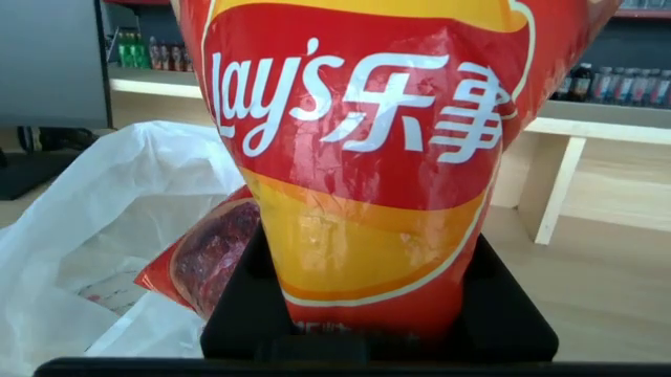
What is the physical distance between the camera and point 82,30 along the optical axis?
21.55 inches

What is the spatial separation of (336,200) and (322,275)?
0.01 m

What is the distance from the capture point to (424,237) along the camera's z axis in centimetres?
6.3

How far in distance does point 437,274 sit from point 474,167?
21 millimetres

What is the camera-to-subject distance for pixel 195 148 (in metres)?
0.45

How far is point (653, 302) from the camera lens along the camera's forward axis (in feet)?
1.27

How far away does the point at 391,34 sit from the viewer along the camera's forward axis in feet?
0.19

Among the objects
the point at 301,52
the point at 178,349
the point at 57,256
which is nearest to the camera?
the point at 301,52

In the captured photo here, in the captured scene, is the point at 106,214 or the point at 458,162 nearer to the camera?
the point at 458,162

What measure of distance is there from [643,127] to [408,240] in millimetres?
492

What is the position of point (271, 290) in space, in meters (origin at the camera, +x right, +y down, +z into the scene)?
(-0.015, 0.023, 0.078)

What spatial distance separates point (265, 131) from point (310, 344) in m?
0.04

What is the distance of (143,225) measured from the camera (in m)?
0.45

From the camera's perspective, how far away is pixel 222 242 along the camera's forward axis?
114mm

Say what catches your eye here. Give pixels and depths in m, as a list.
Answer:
- chips bag (366, 179): 0.059 m

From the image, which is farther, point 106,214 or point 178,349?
point 106,214

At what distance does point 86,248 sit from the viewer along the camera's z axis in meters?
0.38

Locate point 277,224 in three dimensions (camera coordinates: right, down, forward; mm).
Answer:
(-11, 7, 65)
